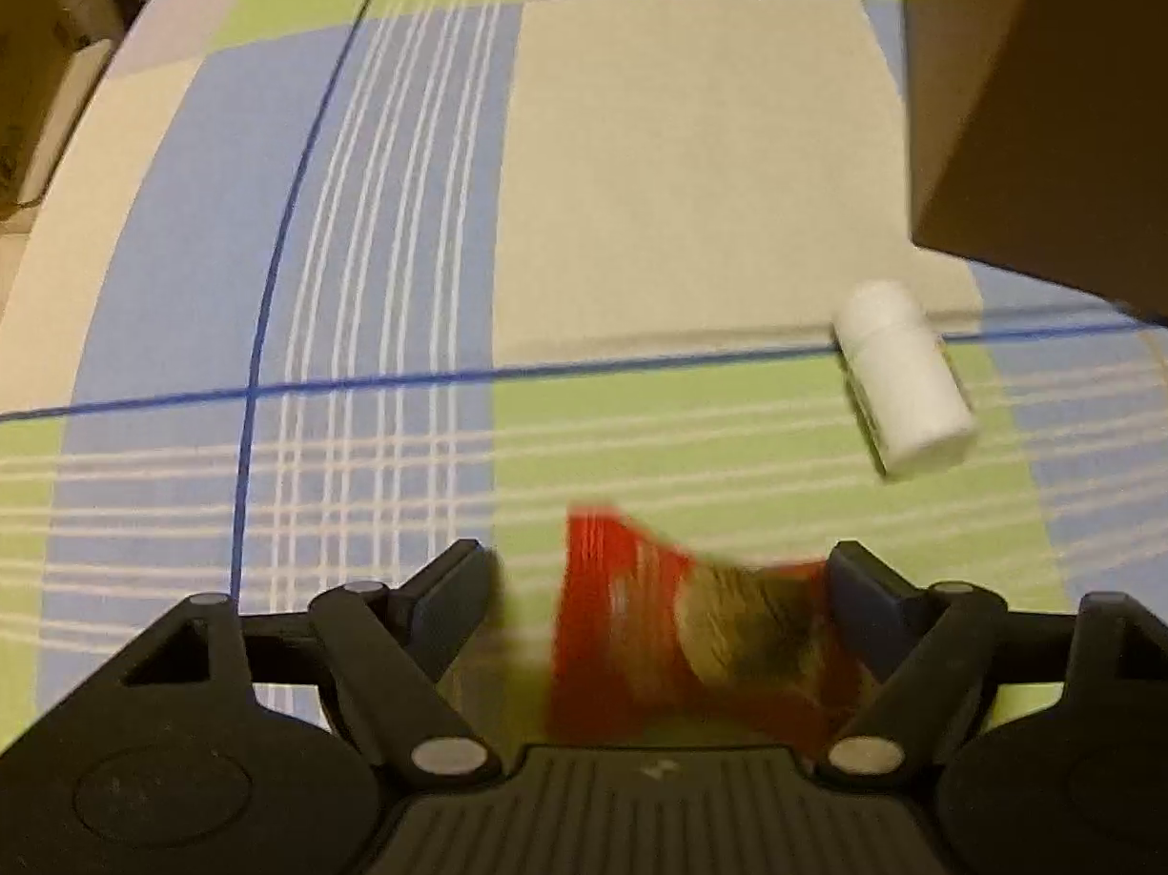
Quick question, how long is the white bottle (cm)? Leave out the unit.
5.0
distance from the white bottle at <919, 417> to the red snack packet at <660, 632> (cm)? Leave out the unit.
7.9
